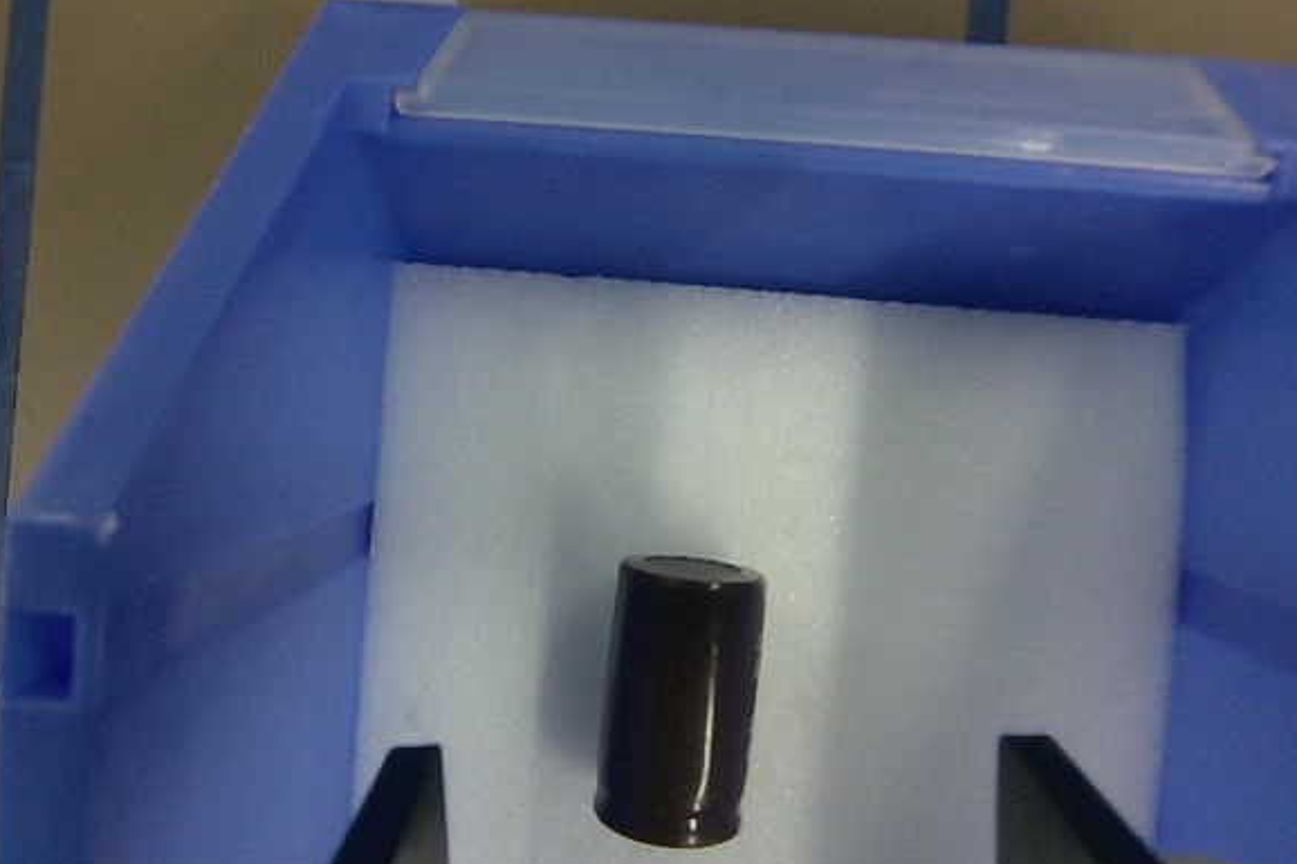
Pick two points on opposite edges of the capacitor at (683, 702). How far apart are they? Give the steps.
True span ≈ 2.7 cm
Endpoints: (606, 694), (751, 710)
Span in pixels = √((751 - 606)² + (710 - 694)²) = 146 px
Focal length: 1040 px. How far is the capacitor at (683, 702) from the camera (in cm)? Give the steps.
Distance = focal length · true span / span in pixels = 1040 · 2.7 / 146 = 19.2 cm
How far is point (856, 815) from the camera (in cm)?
23.2
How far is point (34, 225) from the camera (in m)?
0.24
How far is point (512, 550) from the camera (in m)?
0.23
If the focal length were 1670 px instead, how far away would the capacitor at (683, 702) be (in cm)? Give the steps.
Distance = focal length · true span / span in pixels = 1670 · 2.7 / 146 = 30.9 cm
